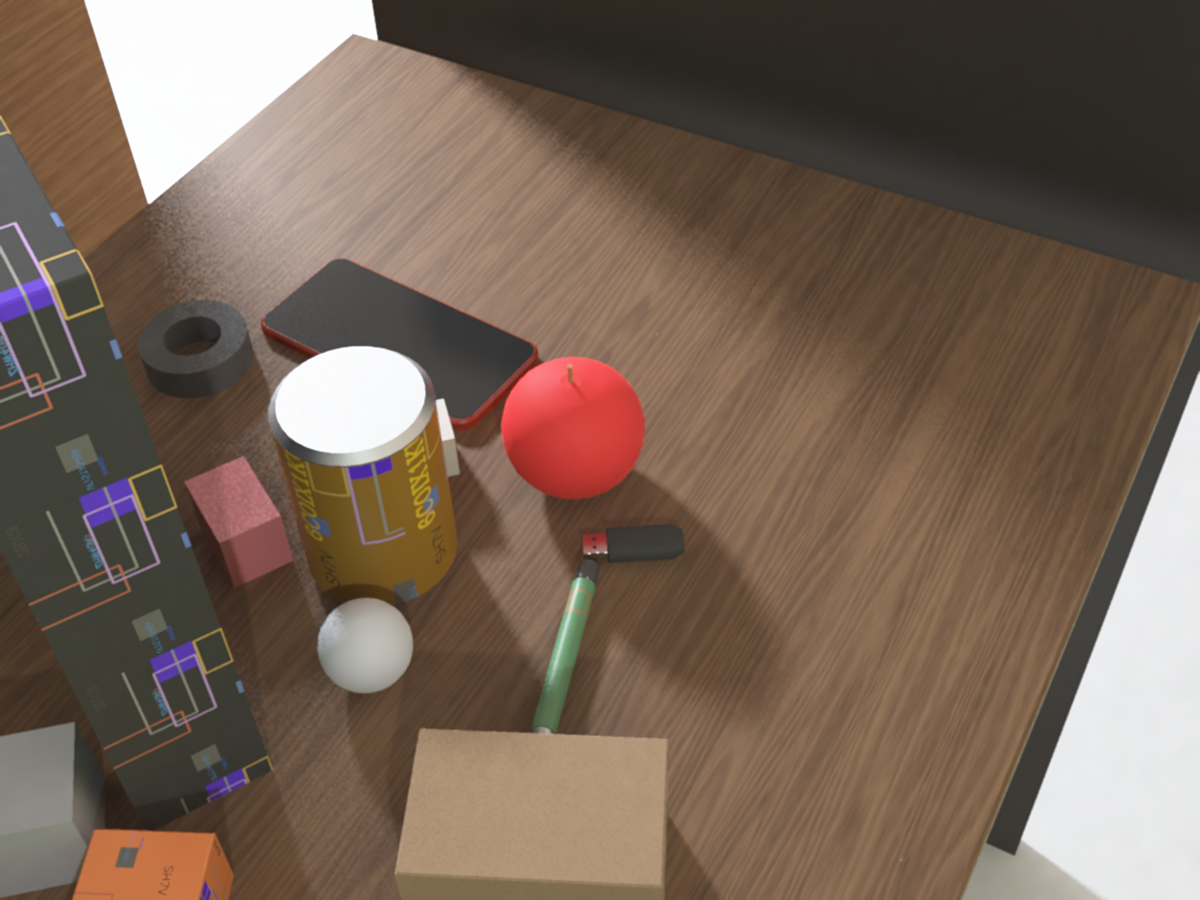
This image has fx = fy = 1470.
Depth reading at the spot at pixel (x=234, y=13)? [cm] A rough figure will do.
251cm
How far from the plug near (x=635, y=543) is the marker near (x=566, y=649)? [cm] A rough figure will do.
7cm
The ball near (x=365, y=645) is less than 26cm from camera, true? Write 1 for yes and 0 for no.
0
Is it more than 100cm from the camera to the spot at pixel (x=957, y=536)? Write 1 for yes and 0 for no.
0
